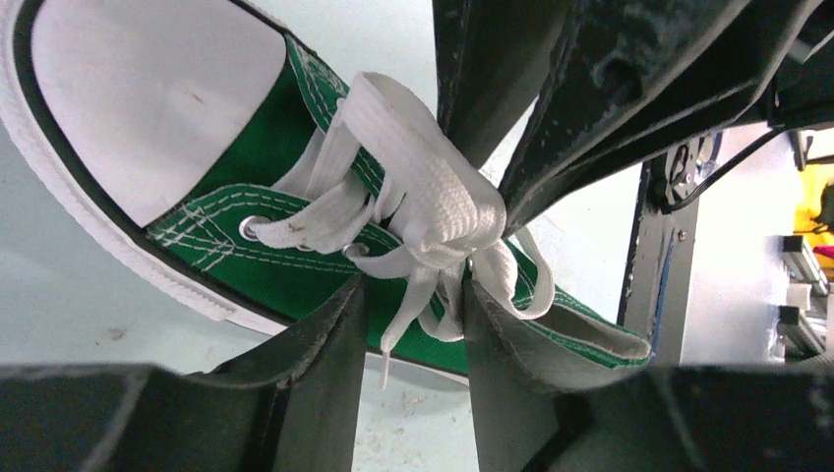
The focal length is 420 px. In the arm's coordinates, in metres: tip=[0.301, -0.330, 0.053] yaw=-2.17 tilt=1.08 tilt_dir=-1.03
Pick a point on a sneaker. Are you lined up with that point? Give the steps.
Sneaker: at (262, 182)
Where the gripper would land, going straight down: (413, 287)
Offset right in the image ≈ -0.051 m
Offset up in the image ≈ 0.033 m
Image right, in the arm's axes = (cos(yaw), sin(yaw)) = (cos(-2.17), sin(-2.17)) = (-0.564, -0.826)
Image up, in the arm's axes = (-sin(yaw), cos(yaw)) = (0.826, -0.564)
Move = offset right · image right + offset up · image up = -0.051 · (-0.564, -0.826) + 0.033 · (0.826, -0.564) = (0.056, 0.024) m
New position = tip + move = (0.301, -0.330) + (0.056, 0.024) = (0.357, -0.306) m
Distance to move = √(0.056² + 0.024²) = 0.061 m
Lined up (within 0.02 m)? 0.061 ≥ 0.02, so no
